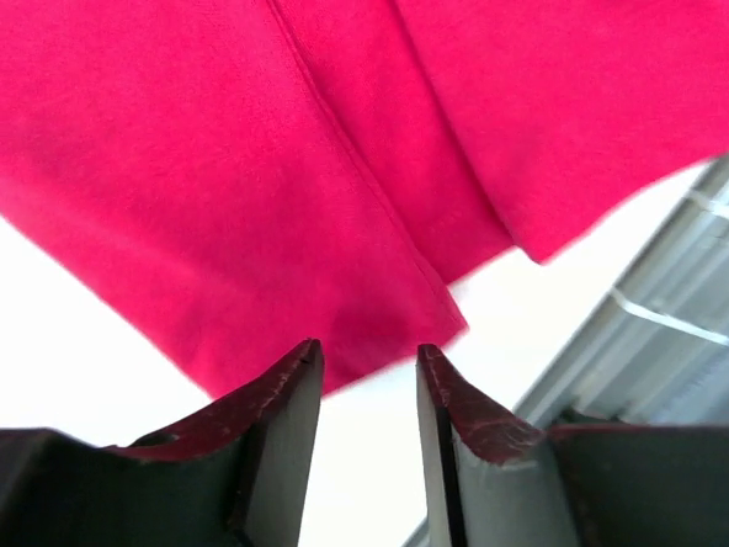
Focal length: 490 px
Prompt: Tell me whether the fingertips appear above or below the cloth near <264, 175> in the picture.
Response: The fingertips appear below the cloth near <264, 175> in the picture.

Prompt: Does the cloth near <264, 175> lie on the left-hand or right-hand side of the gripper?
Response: Should be left.

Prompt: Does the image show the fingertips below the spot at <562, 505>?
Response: No.

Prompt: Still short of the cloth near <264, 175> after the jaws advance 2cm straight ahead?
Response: Yes

